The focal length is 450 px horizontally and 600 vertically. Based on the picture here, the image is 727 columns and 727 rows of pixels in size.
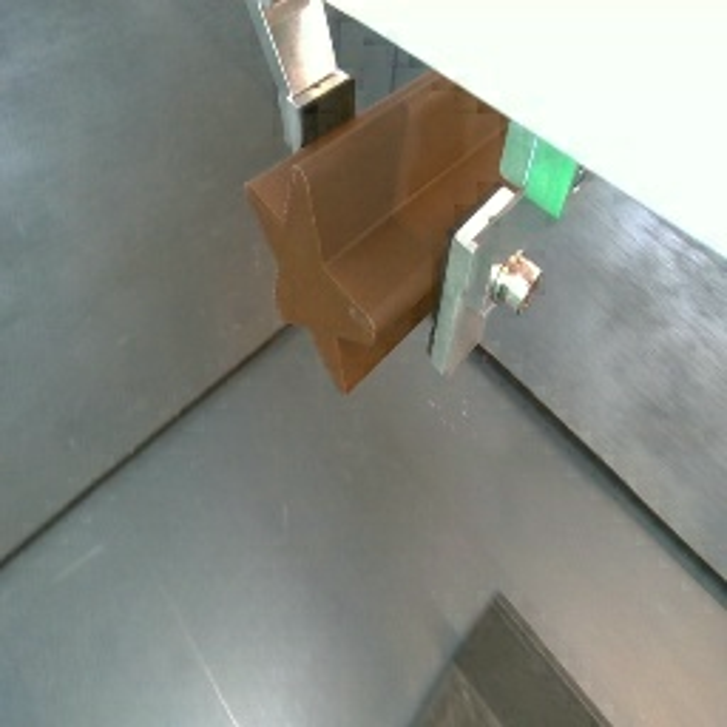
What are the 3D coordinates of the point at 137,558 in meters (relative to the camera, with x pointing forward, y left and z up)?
(0.269, 0.132, -0.087)

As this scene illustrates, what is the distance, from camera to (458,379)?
34.1cm

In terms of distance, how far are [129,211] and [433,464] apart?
235mm

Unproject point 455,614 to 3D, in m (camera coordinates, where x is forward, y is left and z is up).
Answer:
(0.264, -0.060, -0.111)

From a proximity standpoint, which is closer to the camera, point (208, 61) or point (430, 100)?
point (430, 100)

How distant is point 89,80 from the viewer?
10.37 inches

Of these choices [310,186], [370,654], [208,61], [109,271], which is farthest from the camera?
[208,61]

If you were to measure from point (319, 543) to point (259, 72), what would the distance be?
9.84 inches

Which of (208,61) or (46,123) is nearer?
(46,123)

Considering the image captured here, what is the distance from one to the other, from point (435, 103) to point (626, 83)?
3.04 inches

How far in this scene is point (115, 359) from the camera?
28.2 centimetres

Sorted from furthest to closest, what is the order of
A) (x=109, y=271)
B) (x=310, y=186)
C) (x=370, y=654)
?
(x=109, y=271), (x=370, y=654), (x=310, y=186)

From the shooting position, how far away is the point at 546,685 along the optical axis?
0.726ft

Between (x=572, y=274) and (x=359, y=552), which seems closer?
(x=359, y=552)

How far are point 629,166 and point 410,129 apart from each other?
74mm

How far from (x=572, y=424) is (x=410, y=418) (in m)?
0.114

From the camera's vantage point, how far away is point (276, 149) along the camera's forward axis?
1.082ft

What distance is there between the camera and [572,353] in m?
0.314

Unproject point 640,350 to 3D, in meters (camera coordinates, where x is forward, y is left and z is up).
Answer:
(0.295, -0.191, 0.008)

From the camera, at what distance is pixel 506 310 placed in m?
0.337

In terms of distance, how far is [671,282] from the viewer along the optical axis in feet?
0.943

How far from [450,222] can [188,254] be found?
0.744 ft

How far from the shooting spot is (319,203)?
11.5cm
